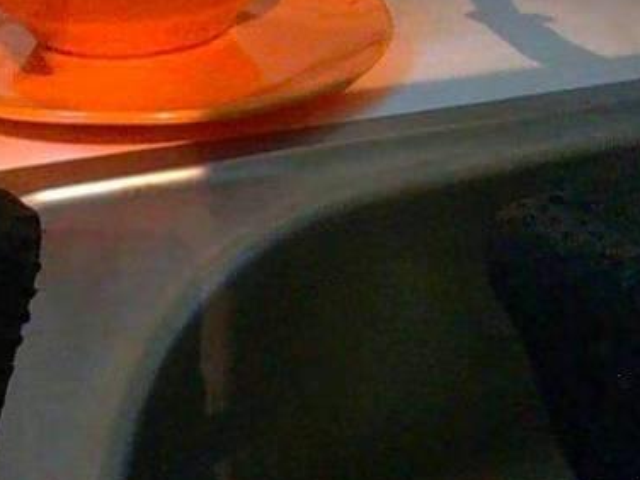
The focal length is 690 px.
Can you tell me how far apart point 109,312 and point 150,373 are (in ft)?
0.058

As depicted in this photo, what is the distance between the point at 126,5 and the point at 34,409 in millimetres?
158

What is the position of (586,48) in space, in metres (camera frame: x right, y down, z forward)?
(0.118, -0.086, 0.312)

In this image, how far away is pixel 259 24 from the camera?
30.8cm

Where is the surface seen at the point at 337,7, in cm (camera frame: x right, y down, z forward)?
(0.9, -11.0, 31.7)

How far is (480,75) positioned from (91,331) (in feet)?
0.648

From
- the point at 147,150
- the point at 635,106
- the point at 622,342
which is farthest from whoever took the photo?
the point at 635,106

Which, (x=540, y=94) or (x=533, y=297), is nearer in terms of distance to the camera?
(x=533, y=297)

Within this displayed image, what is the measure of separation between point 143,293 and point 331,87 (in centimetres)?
11.1

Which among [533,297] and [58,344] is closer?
[533,297]

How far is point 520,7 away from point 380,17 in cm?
10.9

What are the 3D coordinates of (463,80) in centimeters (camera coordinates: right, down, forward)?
(5.7, -6.4, 27.5)

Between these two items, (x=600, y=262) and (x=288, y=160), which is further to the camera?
(x=288, y=160)

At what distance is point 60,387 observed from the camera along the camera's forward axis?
0.130 meters

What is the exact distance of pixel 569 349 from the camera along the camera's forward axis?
8.5cm

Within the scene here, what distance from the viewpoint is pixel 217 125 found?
0.220 metres

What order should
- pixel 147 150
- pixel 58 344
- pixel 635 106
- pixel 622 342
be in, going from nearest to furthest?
1. pixel 622 342
2. pixel 58 344
3. pixel 147 150
4. pixel 635 106

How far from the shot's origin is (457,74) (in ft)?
0.924

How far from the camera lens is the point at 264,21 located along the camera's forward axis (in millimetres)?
312

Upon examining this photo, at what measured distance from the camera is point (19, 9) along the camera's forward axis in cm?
24.4

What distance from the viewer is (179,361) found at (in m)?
0.152

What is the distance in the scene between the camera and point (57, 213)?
0.180 metres

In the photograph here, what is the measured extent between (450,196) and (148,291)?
0.103 meters
